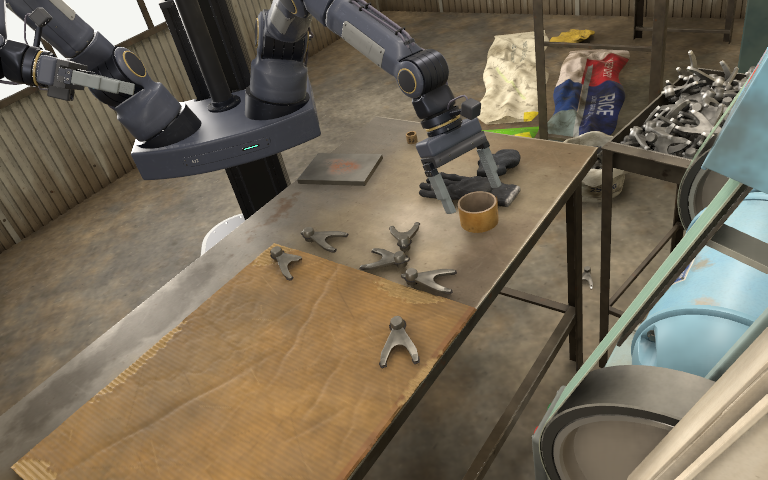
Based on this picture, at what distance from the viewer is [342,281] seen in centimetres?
105.6

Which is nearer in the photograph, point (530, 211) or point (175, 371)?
point (175, 371)

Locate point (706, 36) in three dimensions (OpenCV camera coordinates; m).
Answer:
(1.579, -0.996, 3.070)

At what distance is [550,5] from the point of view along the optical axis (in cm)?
369.1

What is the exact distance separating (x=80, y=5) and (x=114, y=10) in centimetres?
15.9

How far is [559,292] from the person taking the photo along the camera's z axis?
6.124ft

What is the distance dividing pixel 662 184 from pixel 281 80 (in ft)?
4.642

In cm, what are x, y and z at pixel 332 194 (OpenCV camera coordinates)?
(-10.7, -9.4, 129.9)

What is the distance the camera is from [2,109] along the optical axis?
258.0cm

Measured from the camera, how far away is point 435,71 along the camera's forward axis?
1026 millimetres

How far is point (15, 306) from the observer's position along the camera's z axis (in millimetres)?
2360

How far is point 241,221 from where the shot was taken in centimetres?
204.8

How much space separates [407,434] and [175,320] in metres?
0.740

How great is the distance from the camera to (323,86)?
3507mm

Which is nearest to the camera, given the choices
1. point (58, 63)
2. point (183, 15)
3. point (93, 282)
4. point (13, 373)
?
point (58, 63)

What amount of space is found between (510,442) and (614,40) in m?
2.477

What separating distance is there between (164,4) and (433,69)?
890mm

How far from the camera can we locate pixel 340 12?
3.580 ft

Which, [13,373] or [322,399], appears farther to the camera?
[13,373]

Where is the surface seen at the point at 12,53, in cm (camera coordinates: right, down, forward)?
(-63.1, -31.7, 106.5)

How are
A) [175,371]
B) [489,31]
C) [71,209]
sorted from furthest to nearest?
[489,31] > [71,209] > [175,371]

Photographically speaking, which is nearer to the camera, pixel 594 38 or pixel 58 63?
pixel 58 63

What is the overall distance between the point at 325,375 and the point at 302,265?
0.884 ft
